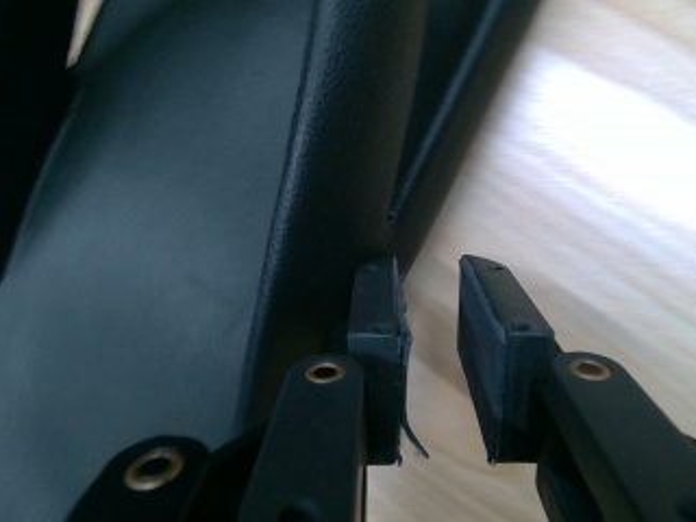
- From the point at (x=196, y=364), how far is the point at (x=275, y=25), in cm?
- 9.2cm
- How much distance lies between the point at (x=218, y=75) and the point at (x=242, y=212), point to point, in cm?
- 4.2cm
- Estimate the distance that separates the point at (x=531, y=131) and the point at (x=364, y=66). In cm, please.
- 7.1cm
